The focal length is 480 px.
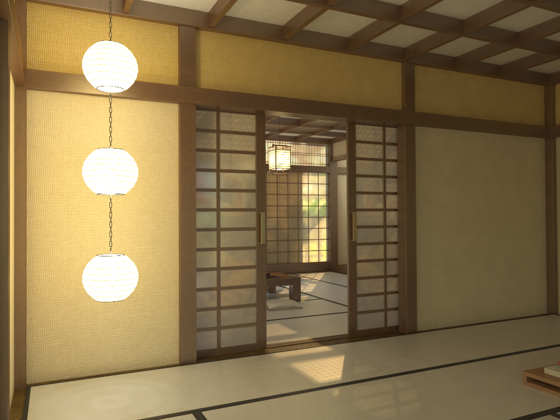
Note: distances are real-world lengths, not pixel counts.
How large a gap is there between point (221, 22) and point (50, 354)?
10.1 ft

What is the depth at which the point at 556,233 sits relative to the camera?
20.1 feet

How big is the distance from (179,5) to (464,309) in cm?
437

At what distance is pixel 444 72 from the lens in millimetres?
5484

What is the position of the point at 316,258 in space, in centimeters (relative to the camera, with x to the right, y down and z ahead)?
(81, 110, 1087)

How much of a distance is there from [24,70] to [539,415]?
414cm

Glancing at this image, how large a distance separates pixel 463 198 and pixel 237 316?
2.95 meters

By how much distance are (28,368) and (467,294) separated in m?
4.50

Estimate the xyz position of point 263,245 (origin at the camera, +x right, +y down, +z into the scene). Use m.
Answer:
(-0.16, 0.34, 4.63)

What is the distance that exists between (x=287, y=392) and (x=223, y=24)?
3.11 m

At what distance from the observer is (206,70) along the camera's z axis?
169 inches

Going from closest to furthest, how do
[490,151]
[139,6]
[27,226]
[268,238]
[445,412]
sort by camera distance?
[445,412] < [27,226] < [139,6] < [490,151] < [268,238]

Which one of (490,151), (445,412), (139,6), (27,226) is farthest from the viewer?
(490,151)

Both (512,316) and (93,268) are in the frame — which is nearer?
(93,268)

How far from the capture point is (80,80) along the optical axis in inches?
149

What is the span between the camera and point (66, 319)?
3783 mm

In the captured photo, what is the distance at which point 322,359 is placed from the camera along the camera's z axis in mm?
4228

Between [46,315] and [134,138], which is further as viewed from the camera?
[134,138]

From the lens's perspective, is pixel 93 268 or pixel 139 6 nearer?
pixel 93 268

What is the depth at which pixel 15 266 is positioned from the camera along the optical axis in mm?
3546

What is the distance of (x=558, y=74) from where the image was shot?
6.04m

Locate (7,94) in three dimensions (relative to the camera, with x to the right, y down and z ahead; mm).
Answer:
(-1345, -568, 2393)

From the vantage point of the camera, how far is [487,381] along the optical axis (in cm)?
362
